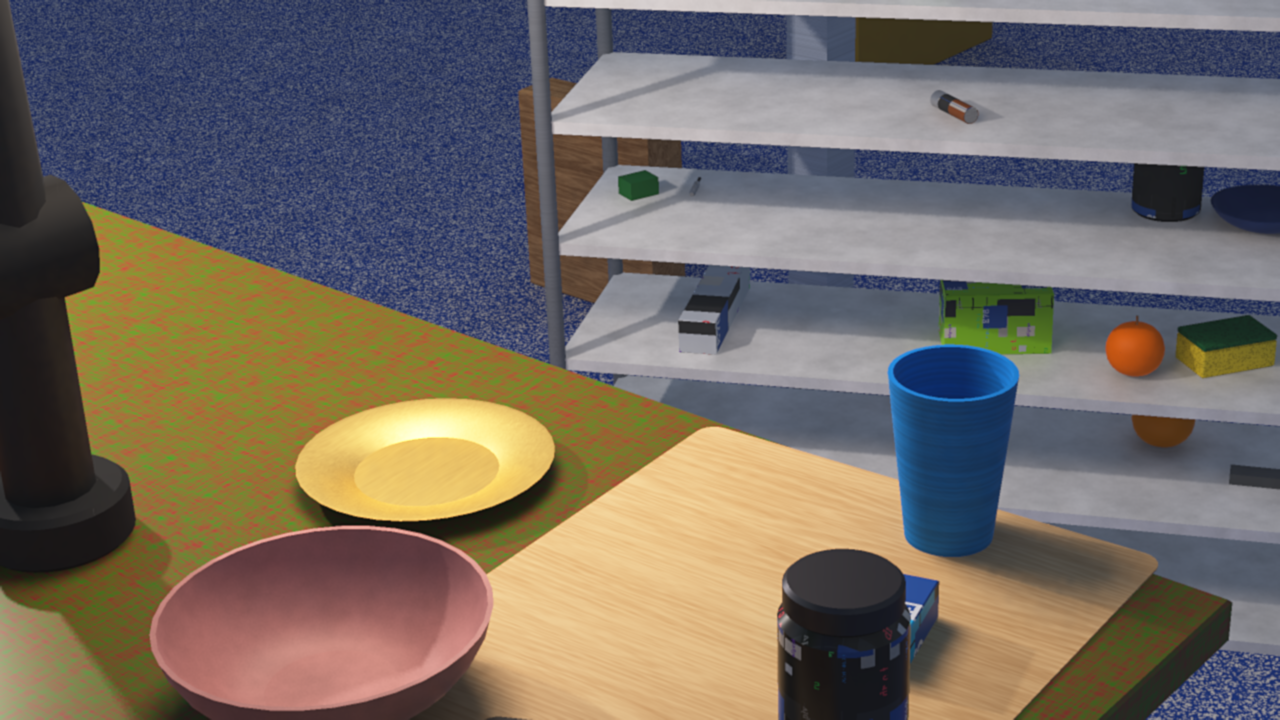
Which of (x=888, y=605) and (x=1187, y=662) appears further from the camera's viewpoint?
(x=1187, y=662)

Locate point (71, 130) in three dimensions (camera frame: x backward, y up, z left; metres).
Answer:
(-4.022, 0.440, 1.091)

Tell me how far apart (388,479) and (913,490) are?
33.4cm

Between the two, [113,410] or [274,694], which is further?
[113,410]

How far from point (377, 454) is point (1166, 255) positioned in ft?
3.65

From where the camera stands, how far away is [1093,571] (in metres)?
1.19

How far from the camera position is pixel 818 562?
0.96m

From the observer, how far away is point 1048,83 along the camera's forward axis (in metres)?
2.26

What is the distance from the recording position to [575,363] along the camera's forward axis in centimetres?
233.1

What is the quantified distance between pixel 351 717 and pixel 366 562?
160mm

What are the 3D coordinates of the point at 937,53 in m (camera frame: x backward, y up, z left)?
(-4.178, 0.611, -0.593)

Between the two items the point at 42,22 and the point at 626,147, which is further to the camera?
the point at 42,22

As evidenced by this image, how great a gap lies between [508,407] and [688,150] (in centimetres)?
245.6

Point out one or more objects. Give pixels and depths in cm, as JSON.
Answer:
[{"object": "plate", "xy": [425, 459], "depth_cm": 133.3}, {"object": "bowl", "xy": [324, 626], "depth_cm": 114.8}]

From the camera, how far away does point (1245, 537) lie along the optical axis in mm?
2216

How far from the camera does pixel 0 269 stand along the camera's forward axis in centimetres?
115.1

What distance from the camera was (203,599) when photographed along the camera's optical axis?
112.4 cm

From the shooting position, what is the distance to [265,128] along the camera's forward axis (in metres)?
3.99
